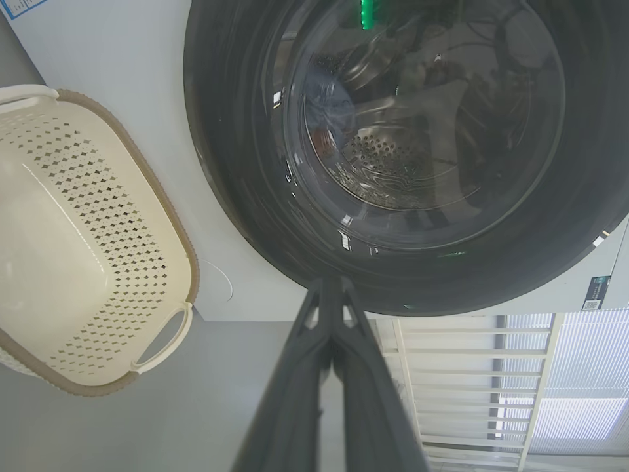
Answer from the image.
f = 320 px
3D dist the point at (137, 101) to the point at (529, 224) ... 19 inches.
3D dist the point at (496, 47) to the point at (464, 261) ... 9 inches.
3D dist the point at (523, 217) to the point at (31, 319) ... 23 inches.
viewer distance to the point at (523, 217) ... 14 inches.
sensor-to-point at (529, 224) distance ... 14 inches.
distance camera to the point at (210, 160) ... 15 inches.
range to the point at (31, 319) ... 16 inches.
